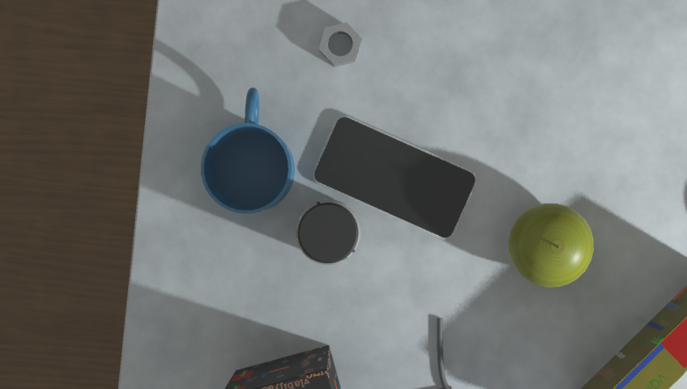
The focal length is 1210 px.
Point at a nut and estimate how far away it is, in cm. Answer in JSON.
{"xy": [344, 31], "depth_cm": 120.9}
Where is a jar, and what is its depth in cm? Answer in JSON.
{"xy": [328, 232], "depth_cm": 109.9}
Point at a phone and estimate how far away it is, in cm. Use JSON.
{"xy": [394, 177], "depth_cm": 122.1}
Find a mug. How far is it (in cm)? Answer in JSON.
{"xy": [247, 164], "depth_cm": 122.5}
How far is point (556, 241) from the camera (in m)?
1.15
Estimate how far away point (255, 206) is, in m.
1.23
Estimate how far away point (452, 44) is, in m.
1.23
